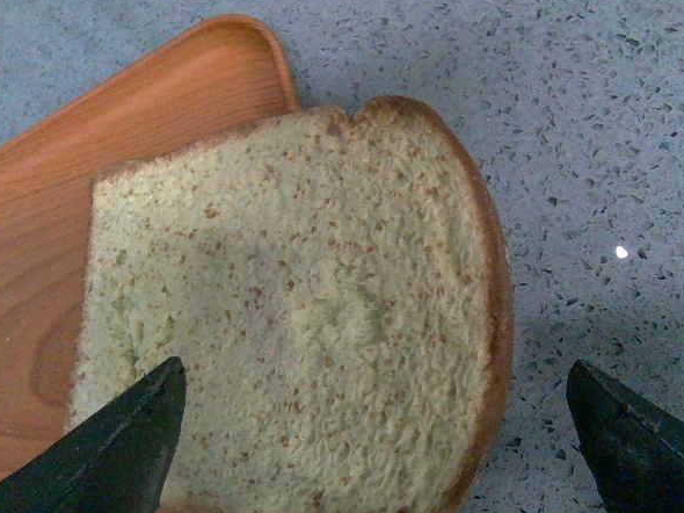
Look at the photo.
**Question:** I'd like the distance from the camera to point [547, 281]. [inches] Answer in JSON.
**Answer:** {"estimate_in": 5.0}

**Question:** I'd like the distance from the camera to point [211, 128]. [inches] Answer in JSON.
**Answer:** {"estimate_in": 7.3}

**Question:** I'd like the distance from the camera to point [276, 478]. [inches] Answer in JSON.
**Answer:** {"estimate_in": 4.3}

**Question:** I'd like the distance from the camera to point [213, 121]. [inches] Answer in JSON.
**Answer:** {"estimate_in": 7.3}

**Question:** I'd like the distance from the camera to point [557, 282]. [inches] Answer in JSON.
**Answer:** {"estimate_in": 5.0}

